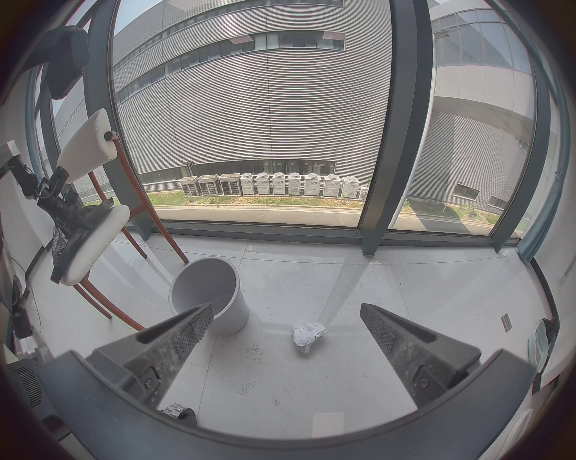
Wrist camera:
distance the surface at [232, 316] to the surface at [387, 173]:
76.2 centimeters
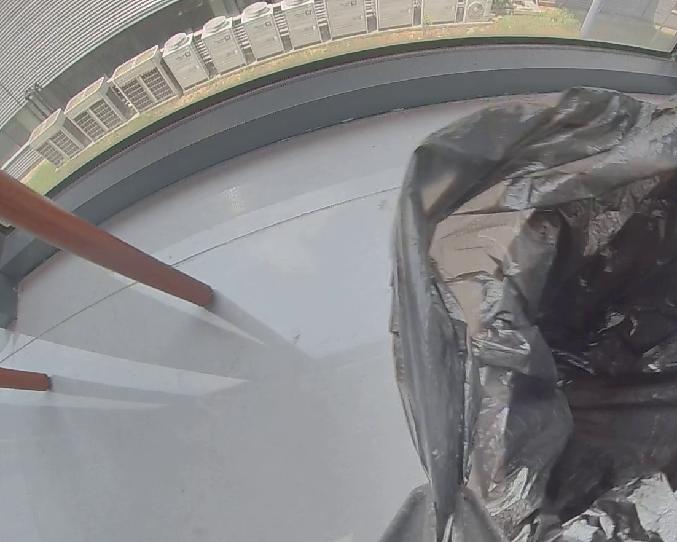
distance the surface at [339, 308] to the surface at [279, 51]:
37.7 centimeters
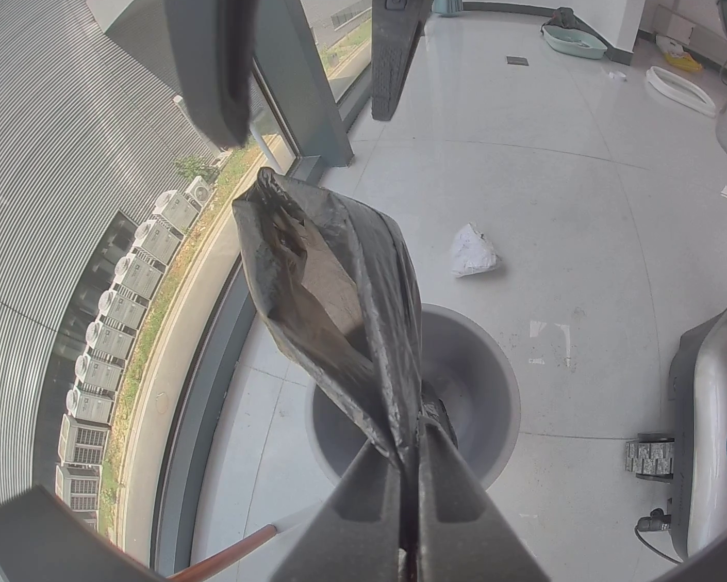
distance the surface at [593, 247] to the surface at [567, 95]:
82.6 centimeters
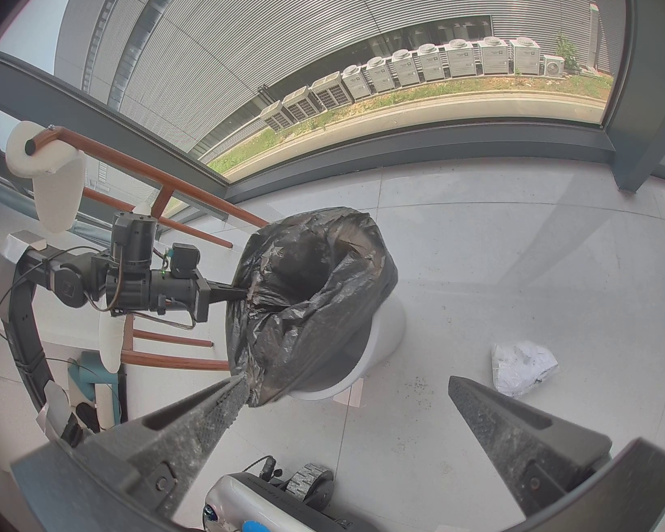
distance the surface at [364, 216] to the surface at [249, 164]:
77.7 centimeters
